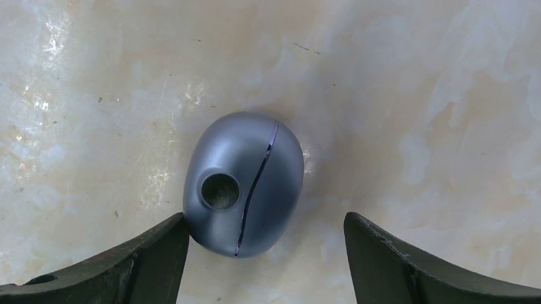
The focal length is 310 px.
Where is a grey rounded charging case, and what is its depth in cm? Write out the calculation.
Pixel: (246, 170)
Edges: (219, 253), (265, 116)
Span in the image = √((265 - 219)² + (253 - 116)²) = 145 px
True span ≈ 6.0 cm
Depth = focal length × true span / span in the image = 310 × 6.0 / 145 = 12.8 cm
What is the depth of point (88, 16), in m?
0.128
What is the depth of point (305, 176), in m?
0.152
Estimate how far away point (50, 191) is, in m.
0.147
